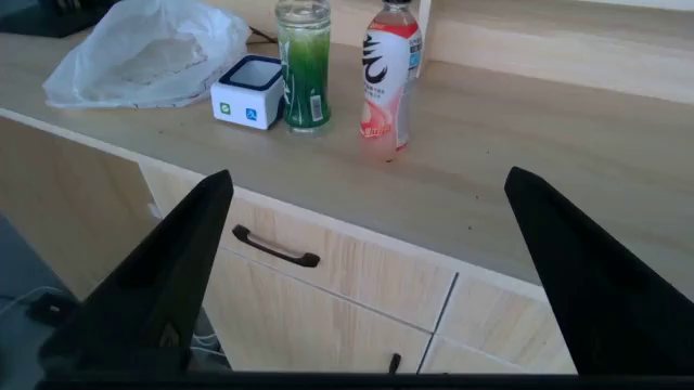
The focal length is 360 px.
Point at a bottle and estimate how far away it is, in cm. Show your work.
Location: (392, 60)
Edges: (364, 78), (413, 81)
Size in pixels = sqrt((413 - 364)**2 + (81 - 78)**2) = 49 px
Real size ~ 5.5 cm
Distance = focal length * real size / size in pixels = 360 * 5.5 / 49 = 40.4 cm
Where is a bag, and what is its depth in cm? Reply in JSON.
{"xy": [163, 47], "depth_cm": 74.4}
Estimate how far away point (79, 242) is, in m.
1.257
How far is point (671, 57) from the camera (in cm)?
57.8
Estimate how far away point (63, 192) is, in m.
1.150
